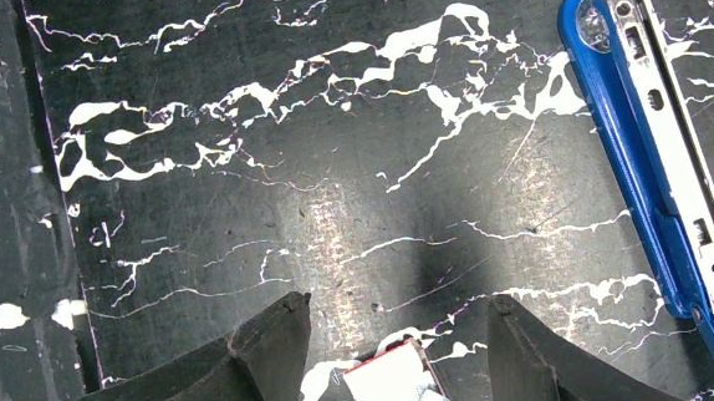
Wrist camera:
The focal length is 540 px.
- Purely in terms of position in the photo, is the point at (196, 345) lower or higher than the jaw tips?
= lower
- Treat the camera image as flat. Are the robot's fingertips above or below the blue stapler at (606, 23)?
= below
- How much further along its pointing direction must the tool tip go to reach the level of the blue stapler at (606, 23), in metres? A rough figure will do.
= 0.12
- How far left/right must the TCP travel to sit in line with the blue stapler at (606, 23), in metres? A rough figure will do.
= right 0.08
